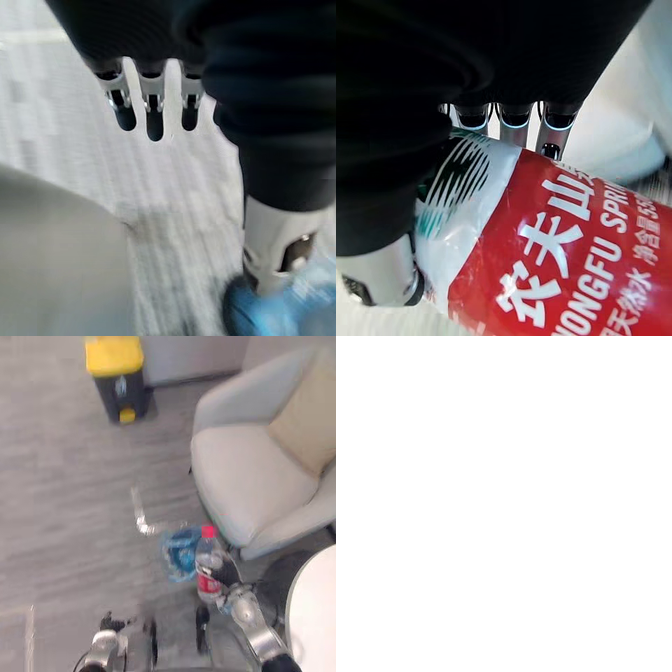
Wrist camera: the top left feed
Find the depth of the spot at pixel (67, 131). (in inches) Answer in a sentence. That's 23.5 inches.
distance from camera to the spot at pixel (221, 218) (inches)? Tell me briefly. About 23.3 inches from the camera.
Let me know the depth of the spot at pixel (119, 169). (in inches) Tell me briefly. About 23.1 inches from the camera.
